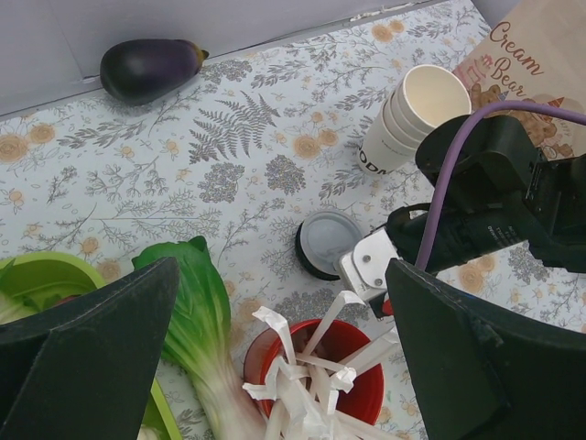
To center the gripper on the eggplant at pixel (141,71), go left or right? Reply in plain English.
To center on the eggplant at pixel (141,71), the arm must translate left.
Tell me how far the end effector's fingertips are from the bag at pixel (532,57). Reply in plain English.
From the end effector fingertips to the bag at pixel (532,57) it is 44.8 centimetres.
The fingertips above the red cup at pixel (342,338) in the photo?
Yes.
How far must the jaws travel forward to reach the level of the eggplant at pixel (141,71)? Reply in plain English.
Moving straight along its axis, the tool tip reaches the level of the eggplant at pixel (141,71) after 34.8 centimetres.
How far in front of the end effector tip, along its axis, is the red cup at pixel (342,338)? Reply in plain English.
Moving straight along its axis, the tool tip reaches the level of the red cup at pixel (342,338) after 5.3 centimetres.
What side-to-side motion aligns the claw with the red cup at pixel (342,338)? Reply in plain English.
Measured sideways from the fingers, the position of the red cup at pixel (342,338) is 5.6 centimetres right.
